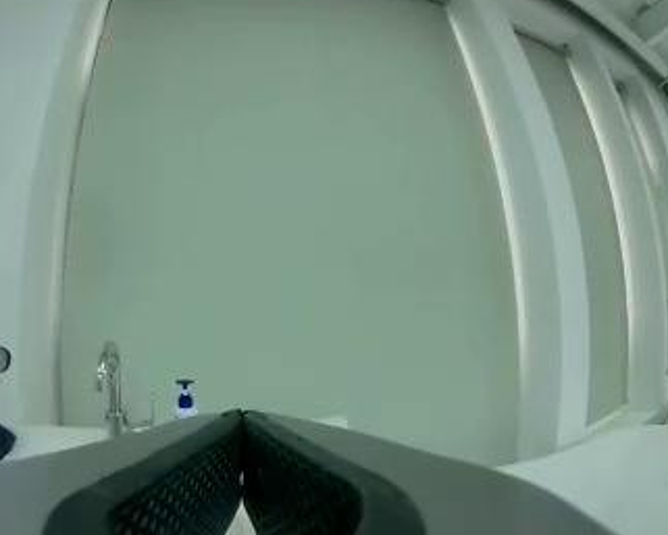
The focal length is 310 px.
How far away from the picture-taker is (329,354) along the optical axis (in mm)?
880

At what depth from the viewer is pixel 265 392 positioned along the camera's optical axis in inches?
31.57

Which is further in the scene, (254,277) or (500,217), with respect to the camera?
(500,217)

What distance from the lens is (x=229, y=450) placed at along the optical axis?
9.2 cm

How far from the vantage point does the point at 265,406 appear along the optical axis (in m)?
0.80

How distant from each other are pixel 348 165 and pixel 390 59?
0.56 m

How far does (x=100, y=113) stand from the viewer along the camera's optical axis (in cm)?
73.9

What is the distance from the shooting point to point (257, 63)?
3.105ft

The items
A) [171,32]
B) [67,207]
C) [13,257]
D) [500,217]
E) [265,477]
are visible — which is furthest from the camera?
[500,217]

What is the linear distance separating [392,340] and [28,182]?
42.85 inches

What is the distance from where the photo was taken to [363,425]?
34.89 inches

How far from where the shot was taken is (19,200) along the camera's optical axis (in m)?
0.50

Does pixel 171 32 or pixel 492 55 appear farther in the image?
pixel 492 55

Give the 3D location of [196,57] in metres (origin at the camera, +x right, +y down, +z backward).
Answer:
(-0.429, -0.724, -0.875)

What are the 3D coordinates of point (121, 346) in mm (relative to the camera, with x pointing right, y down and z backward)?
(-543, 215, -683)

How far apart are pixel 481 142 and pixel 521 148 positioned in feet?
0.52

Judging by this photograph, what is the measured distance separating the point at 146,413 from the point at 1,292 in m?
0.48

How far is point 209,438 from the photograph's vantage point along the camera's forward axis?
8.6 centimetres

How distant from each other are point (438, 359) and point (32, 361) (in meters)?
1.15

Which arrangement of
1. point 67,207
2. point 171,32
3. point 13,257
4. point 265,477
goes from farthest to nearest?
point 171,32 → point 67,207 → point 13,257 → point 265,477

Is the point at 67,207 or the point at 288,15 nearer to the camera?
the point at 67,207

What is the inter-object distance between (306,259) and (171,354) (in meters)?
0.46

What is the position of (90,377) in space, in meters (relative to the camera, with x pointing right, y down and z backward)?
(-0.622, 0.303, -0.639)
